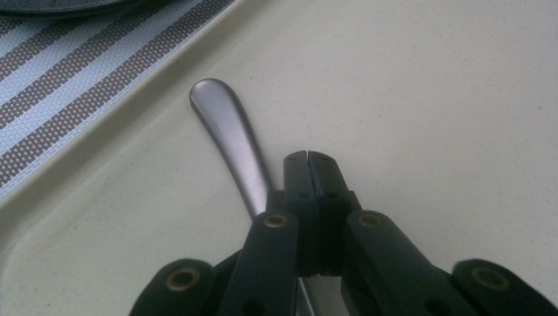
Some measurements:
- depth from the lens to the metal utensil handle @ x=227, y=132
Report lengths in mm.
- 117 mm
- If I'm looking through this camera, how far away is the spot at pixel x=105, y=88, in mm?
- 130 mm
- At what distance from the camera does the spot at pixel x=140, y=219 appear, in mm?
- 110 mm
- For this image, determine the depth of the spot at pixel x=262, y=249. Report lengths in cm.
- 6.1 cm
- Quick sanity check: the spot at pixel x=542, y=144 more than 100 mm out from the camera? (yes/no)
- Yes
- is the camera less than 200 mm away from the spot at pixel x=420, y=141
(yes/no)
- Yes
